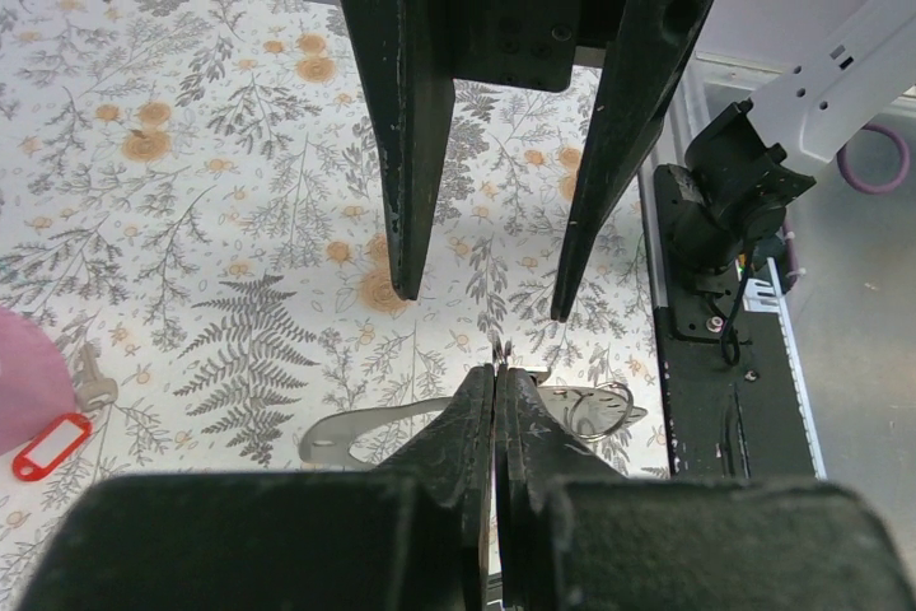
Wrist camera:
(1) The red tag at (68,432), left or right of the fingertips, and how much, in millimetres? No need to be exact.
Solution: left: 298
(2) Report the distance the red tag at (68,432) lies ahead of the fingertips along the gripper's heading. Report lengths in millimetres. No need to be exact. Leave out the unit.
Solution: 91
